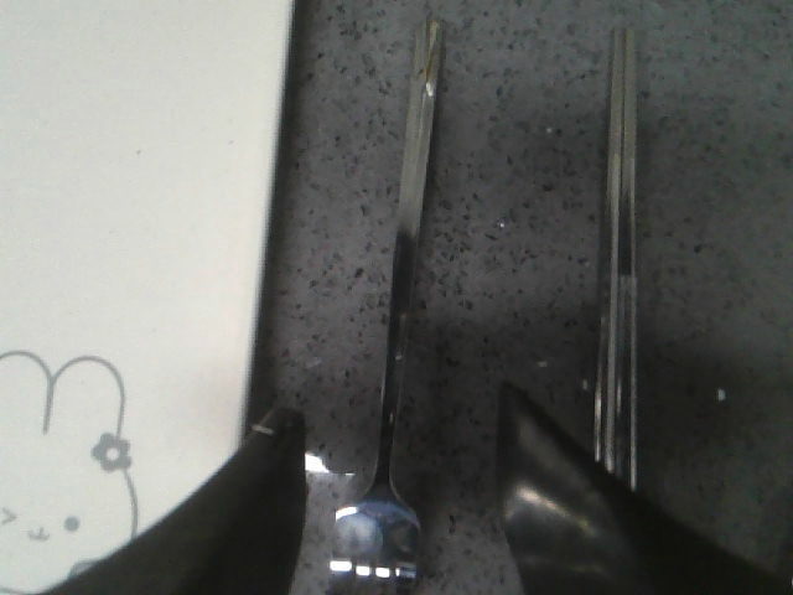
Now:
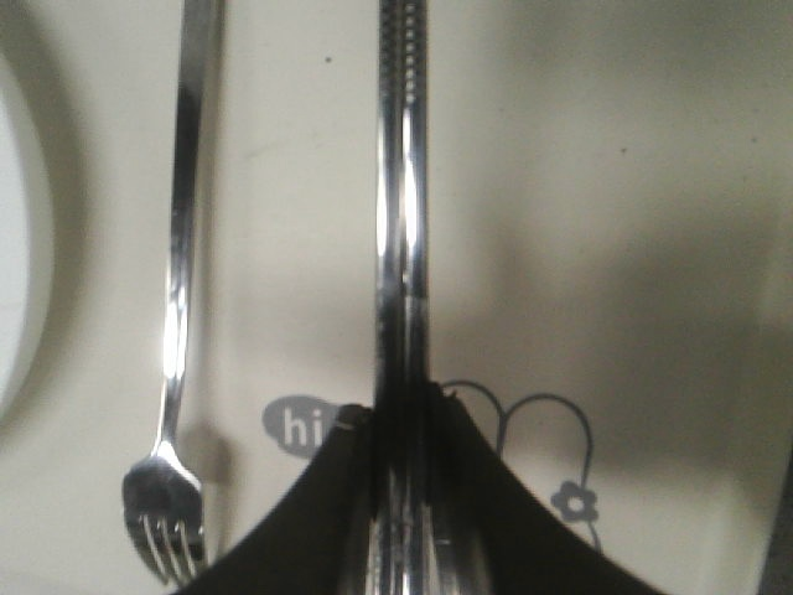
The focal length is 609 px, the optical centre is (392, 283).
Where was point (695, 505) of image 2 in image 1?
[208, 441]
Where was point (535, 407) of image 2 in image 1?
[78, 368]
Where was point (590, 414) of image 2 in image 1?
[122, 370]
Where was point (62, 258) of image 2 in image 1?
out of view
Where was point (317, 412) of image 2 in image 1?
out of view
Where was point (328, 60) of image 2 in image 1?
out of view
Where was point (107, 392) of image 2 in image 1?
out of view
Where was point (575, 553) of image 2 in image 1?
on the gripper
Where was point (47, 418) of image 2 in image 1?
out of view
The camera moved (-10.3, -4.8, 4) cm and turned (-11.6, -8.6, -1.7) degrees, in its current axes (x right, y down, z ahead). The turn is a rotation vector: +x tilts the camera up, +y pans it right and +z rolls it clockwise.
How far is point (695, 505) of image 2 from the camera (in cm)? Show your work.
Match in image 1: (208, 441)
Lens distortion: small
With the camera's turn undone = (208, 441) rotated by (11.6, 8.6, 1.7) degrees = (306, 307)
Disparity in x = 306 - 695 = -389 px
Pixels from centre = 306 - 392 = -86 px
Depth = (focal length * move right - pixels from centre * move ahead) / disparity = (609 * (-10.3) - (-86) * 4) / (-389) = (-6272.7 - (-344)) / (-389) = -5928.7 / (-389) = 15.2 cm
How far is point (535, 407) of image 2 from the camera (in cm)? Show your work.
Match in image 1: (78, 368)
Lens distortion: small
With the camera's turn undone = (78, 368) rotated by (11.6, 8.6, 1.7) degrees = (187, 235)
Disparity in x = 187 - 535 = -348 px
Pixels from centre = 187 - 392 = -205 px
Depth = (focal length * move right - pixels from centre * move ahead) / disparity = (609 * (-10.3) - (-205) * 4) / (-348) = (-6272.7 - (-820)) / (-348) = -5452.7 / (-348) = 15.7 cm
